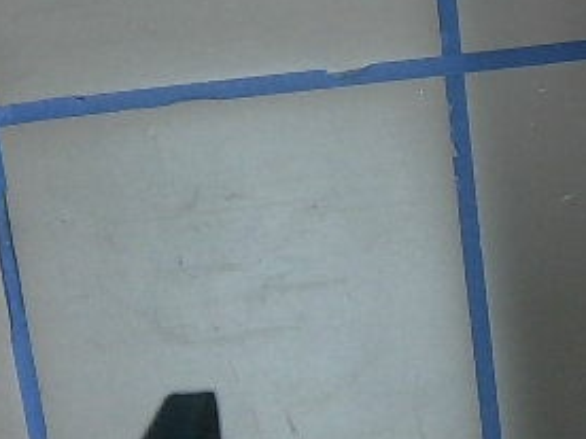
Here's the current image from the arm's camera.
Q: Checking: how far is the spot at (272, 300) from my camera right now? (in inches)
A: Roughly 20.8 inches.
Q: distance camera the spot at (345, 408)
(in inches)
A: Roughly 21.0 inches.
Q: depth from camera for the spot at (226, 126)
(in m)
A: Roughly 0.515 meters.
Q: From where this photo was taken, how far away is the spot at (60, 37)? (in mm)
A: Roughly 520 millimeters.
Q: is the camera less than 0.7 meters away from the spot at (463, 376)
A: Yep.
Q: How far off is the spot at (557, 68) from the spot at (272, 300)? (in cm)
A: Roughly 19.0 centimeters.
